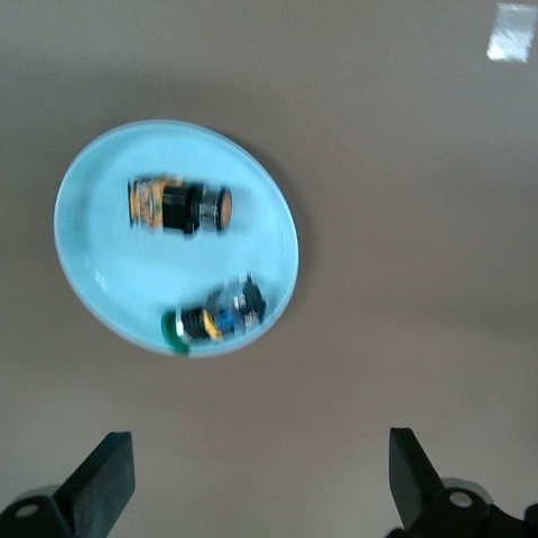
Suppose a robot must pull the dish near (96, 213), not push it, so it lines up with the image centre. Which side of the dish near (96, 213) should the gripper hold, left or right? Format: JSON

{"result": "right"}

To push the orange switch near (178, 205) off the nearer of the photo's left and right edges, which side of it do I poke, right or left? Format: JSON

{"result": "right"}

